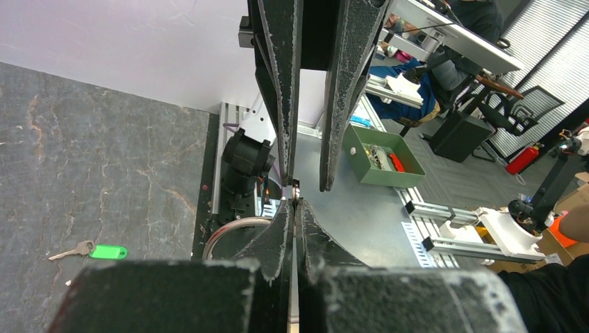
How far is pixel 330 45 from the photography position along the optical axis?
163 millimetres

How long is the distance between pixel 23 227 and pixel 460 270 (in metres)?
0.565

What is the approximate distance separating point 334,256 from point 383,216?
0.706 metres

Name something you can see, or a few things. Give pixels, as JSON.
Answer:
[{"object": "thin round silvery wire keyring", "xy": [233, 228]}]

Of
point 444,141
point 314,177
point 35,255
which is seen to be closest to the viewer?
point 35,255

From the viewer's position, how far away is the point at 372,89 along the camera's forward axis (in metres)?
1.321

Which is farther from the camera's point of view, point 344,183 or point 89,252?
point 344,183

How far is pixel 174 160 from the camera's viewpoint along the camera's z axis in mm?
616

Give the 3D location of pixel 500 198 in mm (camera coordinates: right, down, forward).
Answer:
(2029, 313, 3000)

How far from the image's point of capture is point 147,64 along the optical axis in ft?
2.344

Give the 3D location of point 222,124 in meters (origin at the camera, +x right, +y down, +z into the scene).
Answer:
(-0.191, -0.106, 0.747)

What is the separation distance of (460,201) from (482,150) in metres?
1.606

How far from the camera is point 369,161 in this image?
2.566 ft

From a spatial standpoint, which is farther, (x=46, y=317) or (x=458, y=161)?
(x=458, y=161)

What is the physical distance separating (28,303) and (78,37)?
560mm

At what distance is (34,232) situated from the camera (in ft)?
1.376

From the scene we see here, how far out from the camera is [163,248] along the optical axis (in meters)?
0.477

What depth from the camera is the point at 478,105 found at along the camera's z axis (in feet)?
11.579
